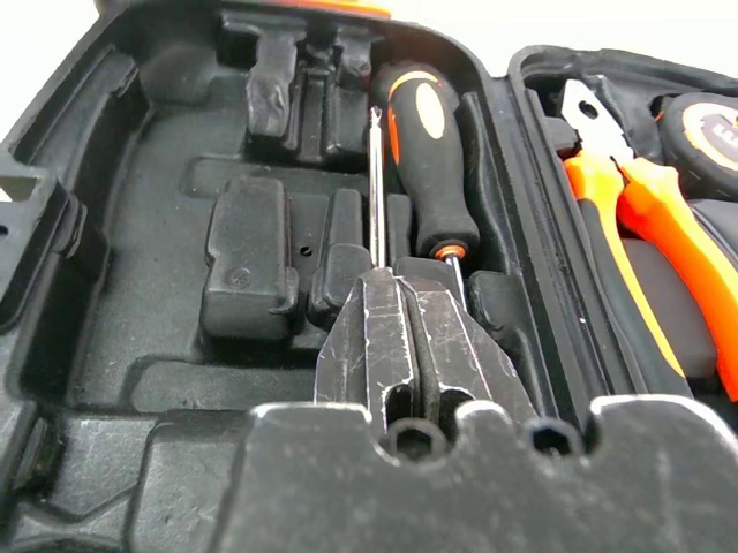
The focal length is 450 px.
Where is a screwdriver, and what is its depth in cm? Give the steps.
Pixel: (421, 123)
Edge pixels: (407, 193), (463, 182)
Apparent size = √((463 - 407)² + (193 - 182)²) = 57 px
Actual size ≈ 1.8 cm
Depth = focal length · actual size / apparent size = 450 · 1.8 / 57 = 14.2 cm
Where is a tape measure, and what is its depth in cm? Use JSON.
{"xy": [698, 123], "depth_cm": 18.6}
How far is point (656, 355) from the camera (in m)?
0.119
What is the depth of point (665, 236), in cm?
15.1
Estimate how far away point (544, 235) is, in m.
0.135
